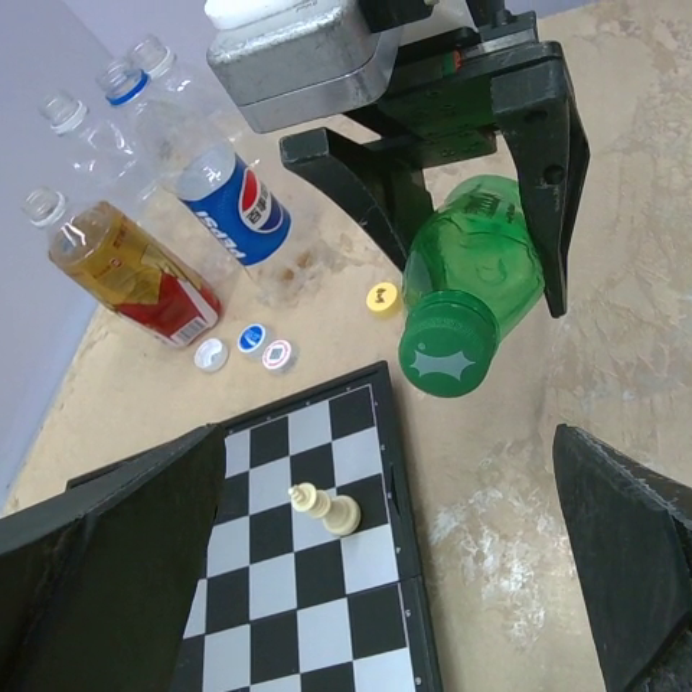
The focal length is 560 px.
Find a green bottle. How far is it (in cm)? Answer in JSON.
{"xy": [472, 277], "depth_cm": 19.9}
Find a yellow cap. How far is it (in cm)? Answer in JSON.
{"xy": [382, 302], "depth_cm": 46.8}
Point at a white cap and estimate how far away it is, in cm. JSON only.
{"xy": [212, 353], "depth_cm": 52.1}
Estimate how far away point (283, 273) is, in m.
0.490
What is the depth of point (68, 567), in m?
0.081
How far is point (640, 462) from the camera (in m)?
0.338
